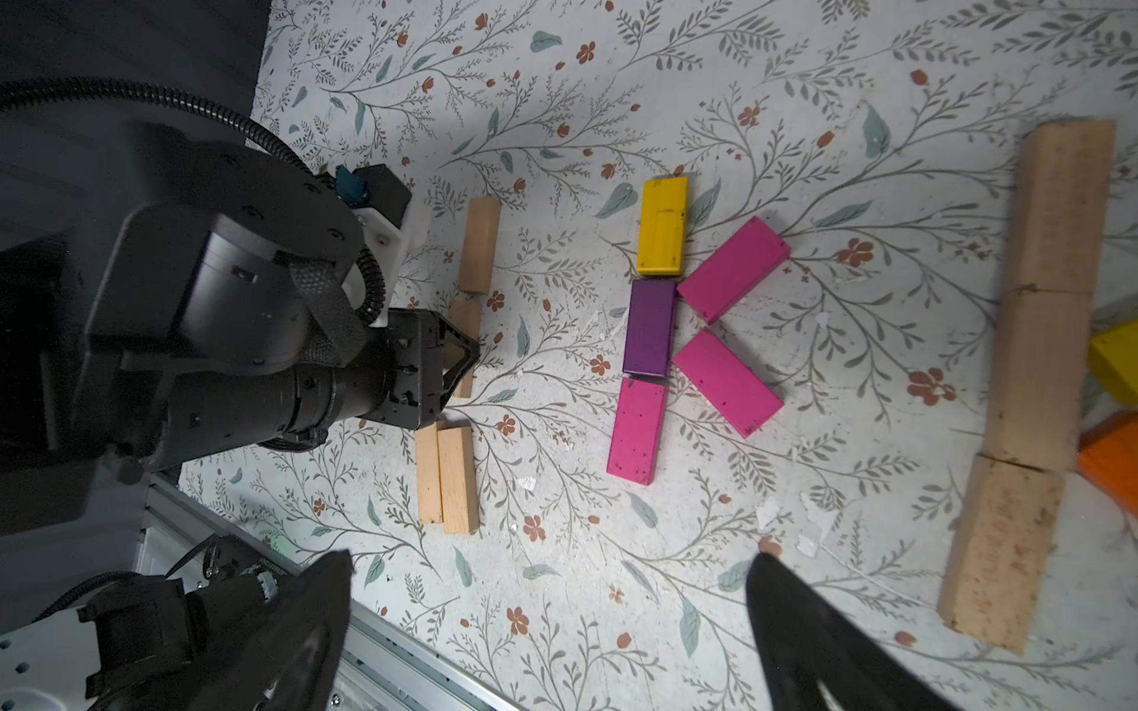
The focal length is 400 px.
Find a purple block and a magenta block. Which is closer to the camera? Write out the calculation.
Purple block: pixel (654, 292), depth ≈ 26.4 cm
Magenta block: pixel (756, 250), depth ≈ 23.9 cm
Depths: 23.9 < 26.4
Closer: magenta block
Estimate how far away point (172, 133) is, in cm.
12.2
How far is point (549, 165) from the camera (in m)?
0.328
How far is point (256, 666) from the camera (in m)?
0.067
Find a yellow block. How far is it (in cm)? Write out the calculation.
Pixel: (665, 194)
Edges: (659, 275), (665, 179)
Span in the image = √((665 - 659)² + (275 - 179)²) = 96 px
Actual span ≈ 6.1 cm
Distance from the camera = focal length × actual span / span in the image = 400 × 6.1 / 96 = 25.4 cm
